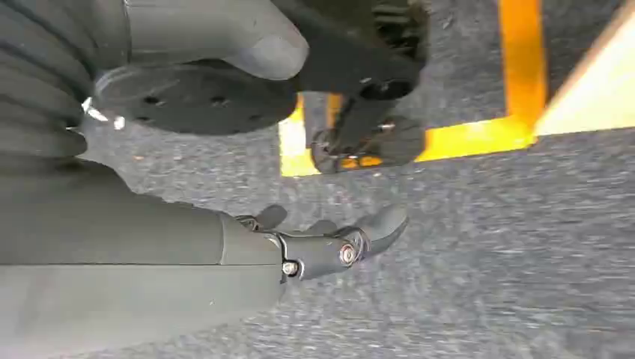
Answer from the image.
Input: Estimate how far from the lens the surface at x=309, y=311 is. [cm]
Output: approximately 67 centimeters
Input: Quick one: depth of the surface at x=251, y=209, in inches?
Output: approximately 28 inches
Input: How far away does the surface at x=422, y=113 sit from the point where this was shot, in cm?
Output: approximately 61 centimeters
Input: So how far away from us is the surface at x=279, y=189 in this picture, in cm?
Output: approximately 70 centimeters
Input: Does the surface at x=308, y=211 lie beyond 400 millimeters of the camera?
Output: yes
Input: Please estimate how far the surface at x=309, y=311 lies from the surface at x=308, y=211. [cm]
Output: approximately 21 centimeters
